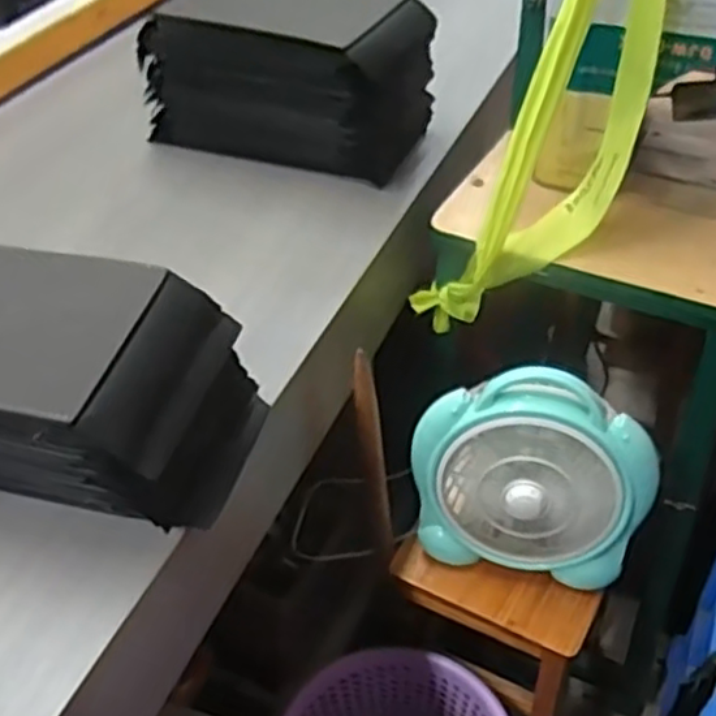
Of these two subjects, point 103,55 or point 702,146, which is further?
point 103,55

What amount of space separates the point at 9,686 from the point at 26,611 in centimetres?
5.1

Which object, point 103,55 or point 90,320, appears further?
point 103,55

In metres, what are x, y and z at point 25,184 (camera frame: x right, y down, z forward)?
(-0.375, -0.193, 0.962)

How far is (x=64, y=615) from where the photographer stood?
526 mm

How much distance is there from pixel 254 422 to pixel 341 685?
47.5 cm

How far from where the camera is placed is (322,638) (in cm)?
103.2

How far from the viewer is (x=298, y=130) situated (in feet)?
2.98

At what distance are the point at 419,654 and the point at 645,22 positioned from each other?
0.72 m

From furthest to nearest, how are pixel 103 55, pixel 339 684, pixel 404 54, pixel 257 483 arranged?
1. pixel 103 55
2. pixel 339 684
3. pixel 404 54
4. pixel 257 483

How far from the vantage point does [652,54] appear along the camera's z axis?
72.0 cm

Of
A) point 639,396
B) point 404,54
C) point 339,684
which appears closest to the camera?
point 404,54

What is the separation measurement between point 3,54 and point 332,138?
48.7cm

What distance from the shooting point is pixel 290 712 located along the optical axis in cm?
94.0

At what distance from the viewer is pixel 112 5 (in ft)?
4.02

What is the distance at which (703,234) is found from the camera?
0.81m

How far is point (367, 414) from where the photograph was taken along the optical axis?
30.91 inches

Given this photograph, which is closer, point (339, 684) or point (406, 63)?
point (406, 63)

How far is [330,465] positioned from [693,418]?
1.445 feet

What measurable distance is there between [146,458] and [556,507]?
45.4 cm

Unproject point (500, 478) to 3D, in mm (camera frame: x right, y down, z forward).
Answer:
(145, 123, 827)

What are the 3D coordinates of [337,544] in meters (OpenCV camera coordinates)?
(-0.025, 0.235, 1.020)

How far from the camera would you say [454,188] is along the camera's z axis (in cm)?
91.5
